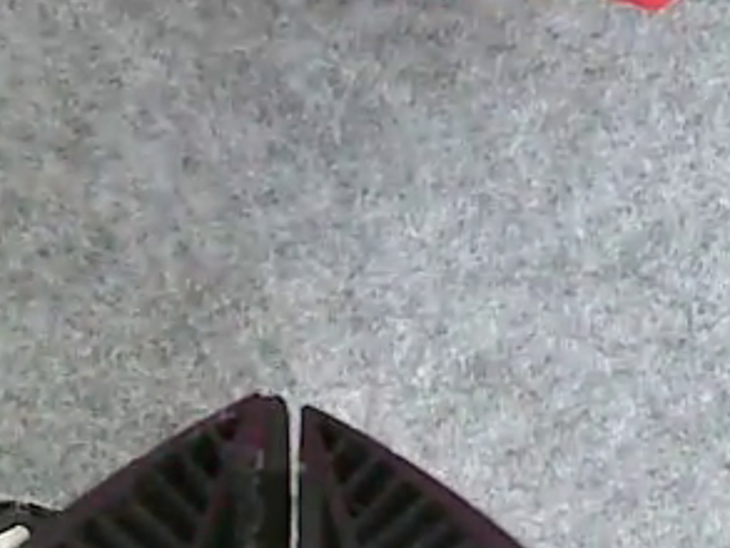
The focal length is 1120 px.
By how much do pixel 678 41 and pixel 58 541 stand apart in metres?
0.173

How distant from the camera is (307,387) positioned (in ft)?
0.805

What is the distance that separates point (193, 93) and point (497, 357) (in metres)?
0.087

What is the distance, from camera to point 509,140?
0.233m

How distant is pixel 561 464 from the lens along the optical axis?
0.845 feet

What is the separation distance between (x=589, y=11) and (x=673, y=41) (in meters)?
0.019

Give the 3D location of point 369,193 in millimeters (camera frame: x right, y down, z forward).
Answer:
(1, -17, 234)

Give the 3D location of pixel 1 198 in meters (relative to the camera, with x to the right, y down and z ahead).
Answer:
(-0.073, -0.015, 0.226)

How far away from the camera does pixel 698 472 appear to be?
261mm

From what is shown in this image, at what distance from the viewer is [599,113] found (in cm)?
23.4

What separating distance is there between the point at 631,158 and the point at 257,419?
0.132 m

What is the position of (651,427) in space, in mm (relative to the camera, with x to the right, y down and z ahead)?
(65, 35, 257)

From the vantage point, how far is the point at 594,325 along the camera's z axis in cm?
24.8

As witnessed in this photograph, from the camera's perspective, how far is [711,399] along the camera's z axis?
25.6cm

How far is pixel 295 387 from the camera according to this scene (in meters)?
0.245

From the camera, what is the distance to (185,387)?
0.795 ft
